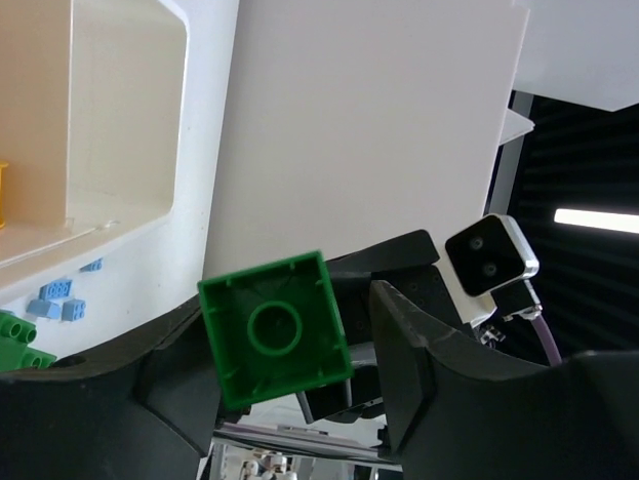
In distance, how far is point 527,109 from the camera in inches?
147.82

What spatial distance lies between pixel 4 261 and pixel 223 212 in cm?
65.4

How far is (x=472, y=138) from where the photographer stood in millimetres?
792

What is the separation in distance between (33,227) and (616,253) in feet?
10.921

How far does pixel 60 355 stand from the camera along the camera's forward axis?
34.8 cm

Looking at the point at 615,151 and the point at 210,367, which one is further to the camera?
the point at 615,151

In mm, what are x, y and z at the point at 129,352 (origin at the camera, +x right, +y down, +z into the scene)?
(-38, 23, 80)

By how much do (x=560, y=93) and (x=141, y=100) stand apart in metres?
1.552

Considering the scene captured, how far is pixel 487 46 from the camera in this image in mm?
766

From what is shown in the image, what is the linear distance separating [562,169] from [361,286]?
3.711 metres

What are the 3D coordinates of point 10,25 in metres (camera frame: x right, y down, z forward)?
(-0.147, -0.102, 0.192)

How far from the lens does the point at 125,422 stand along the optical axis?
65 mm

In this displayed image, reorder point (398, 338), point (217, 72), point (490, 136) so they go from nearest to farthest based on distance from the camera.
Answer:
point (398, 338)
point (217, 72)
point (490, 136)

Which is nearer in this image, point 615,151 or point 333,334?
point 333,334

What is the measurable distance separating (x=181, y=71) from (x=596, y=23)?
106.9 centimetres

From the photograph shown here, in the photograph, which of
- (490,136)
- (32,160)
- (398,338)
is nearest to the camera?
(398,338)

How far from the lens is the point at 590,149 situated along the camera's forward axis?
3.024 metres

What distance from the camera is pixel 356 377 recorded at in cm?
21.0

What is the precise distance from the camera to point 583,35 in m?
0.993

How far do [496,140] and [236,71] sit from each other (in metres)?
0.529

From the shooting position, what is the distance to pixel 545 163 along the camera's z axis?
358.3 cm

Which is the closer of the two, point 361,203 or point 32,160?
point 32,160

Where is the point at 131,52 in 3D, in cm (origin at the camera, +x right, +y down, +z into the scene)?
(-12.7, -12.6, 27.1)
